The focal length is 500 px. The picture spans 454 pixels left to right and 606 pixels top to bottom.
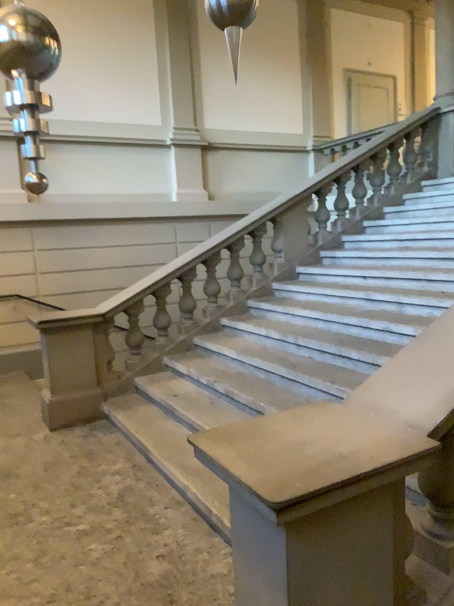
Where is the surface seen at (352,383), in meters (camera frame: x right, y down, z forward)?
(0.84, 0.58, 3.34)

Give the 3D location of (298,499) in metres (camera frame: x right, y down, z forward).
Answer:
(0.18, 0.50, 1.24)

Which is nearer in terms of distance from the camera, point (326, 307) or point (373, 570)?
point (373, 570)

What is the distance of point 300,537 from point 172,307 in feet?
12.2

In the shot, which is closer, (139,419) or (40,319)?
(139,419)

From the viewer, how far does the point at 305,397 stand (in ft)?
11.4

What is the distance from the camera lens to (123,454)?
3.74 m

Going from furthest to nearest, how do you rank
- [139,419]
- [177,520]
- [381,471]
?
1. [139,419]
2. [177,520]
3. [381,471]

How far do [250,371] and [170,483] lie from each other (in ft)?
3.85

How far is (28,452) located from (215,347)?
1.79 metres

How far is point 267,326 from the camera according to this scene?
4.54 meters

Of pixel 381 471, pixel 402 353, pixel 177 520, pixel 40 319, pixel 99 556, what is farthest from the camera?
pixel 40 319

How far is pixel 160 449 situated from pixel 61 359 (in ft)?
4.70

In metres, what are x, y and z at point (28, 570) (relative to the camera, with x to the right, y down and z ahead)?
(-0.96, 1.33, 2.46)

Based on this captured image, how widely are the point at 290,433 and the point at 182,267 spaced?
3.47 m

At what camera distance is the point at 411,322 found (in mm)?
3627

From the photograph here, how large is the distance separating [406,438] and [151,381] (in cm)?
349

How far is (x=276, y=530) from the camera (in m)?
1.40

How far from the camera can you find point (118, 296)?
4.69m

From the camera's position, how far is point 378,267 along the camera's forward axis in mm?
4727

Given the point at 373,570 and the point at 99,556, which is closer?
the point at 373,570

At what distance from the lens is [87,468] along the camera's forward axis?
355 cm

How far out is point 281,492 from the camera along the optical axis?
123 cm
